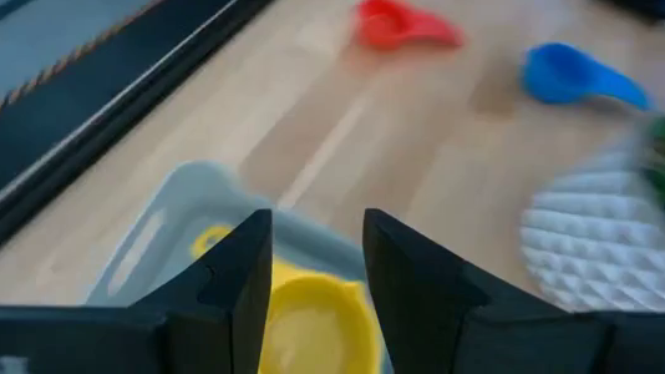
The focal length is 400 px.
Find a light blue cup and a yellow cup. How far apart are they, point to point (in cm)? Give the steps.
Light blue cup: at (567, 76), depth ~ 42.7 cm
Yellow cup: at (320, 329), depth ~ 27.3 cm
Difference in the image plane ~ 34.6 cm
Depth difference = 42.7 - 27.3 = 15.4 cm
Distance = sqrt(difference in the image plane**2 + depth difference**2) = sqrt(34.6**2 + 15.4**2) = 37.9 cm
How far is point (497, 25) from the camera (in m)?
0.49
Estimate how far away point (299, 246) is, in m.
0.31
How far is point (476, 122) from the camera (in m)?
0.41
